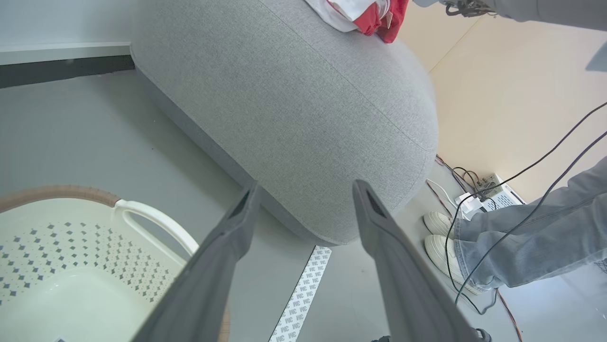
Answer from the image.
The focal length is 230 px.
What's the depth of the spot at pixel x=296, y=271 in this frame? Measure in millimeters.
roughly 473 mm

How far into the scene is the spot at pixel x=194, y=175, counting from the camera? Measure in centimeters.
roughly 47.4 cm

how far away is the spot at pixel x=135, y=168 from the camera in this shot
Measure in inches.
roughly 16.4 in

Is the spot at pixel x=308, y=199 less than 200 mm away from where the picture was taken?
no

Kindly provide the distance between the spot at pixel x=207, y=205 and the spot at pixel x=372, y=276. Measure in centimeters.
roughly 42.0 cm

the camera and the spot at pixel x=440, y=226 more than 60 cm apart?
yes

